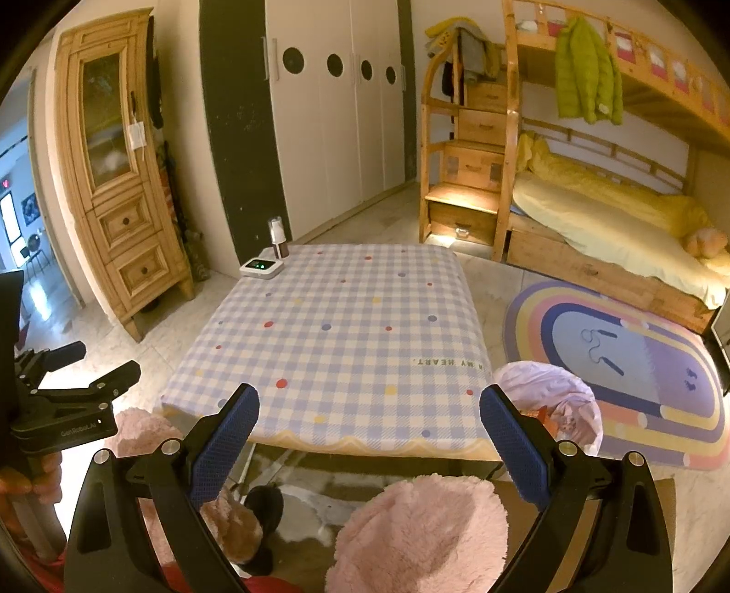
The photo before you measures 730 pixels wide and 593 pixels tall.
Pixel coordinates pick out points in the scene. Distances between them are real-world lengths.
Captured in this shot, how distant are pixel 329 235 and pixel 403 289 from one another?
1364 mm

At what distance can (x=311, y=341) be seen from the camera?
0.400 metres

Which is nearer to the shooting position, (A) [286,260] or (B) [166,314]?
(A) [286,260]

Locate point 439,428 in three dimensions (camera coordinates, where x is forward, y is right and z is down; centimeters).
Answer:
(27.5, 8.0, 14.2)

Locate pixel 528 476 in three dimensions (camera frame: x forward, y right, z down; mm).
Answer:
(61, 49, 53)

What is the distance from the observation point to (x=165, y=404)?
312mm

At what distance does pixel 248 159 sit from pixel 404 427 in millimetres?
1298

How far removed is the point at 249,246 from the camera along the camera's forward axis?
1.314 m

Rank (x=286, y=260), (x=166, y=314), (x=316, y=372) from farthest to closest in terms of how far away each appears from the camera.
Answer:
(x=166, y=314) > (x=286, y=260) > (x=316, y=372)

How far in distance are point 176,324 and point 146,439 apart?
3.628 feet

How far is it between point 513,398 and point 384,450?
1.425 ft

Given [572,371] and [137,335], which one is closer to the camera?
[572,371]

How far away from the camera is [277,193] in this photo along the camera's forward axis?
1.360 metres

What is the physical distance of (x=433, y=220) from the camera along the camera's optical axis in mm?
1623

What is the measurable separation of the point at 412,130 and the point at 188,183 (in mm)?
2092

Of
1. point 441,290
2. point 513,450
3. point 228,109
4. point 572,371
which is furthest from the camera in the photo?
point 228,109

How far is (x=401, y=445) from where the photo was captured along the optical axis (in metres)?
0.266

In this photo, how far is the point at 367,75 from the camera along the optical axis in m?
1.594

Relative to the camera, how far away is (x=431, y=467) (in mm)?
603

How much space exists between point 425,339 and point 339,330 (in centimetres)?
12.8

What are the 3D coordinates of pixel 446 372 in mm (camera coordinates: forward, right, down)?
(340, 103, 95)

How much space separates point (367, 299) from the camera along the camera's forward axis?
1.558 ft

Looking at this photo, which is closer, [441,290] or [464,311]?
[464,311]
